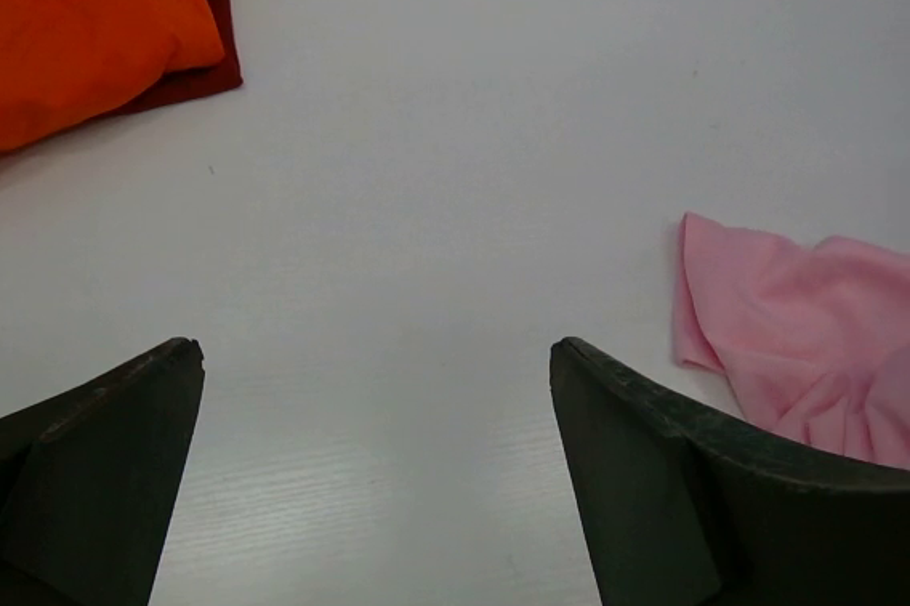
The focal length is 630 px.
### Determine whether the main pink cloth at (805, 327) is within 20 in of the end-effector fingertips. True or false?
true

